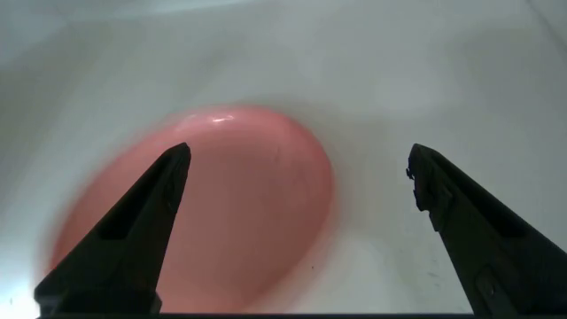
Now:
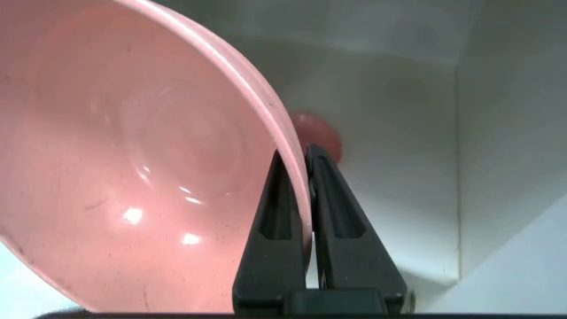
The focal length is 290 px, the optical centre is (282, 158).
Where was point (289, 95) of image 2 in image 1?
[169, 95]
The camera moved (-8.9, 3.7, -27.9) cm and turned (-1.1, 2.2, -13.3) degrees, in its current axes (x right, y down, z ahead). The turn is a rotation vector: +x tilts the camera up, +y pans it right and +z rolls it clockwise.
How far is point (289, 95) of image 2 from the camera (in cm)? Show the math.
Same point in image 1: (169, 95)
Lens distortion: small
With the camera's turn undone = (169, 95) rotated by (1.1, -2.2, 13.3) degrees = (174, 62)
Shift in x = 174 - 289 = -115 px
Pixels from centre = 174 - 282 = -108 px
Depth = (focal length * move right - pixels from centre * move ahead) / shift = (290 * (-8.9) - (-108) * (-27.9)) / (-115) = (-2581 - 3013.2) / (-115) = -5594.2 / (-115) = 48.6 cm
